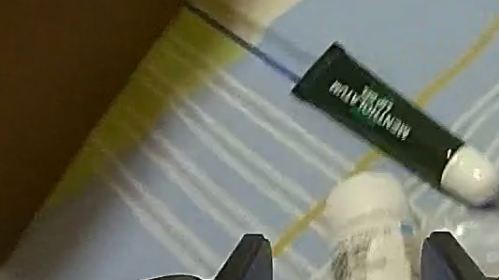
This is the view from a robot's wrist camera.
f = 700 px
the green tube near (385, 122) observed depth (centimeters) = 23.0
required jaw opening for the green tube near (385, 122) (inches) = 0.7
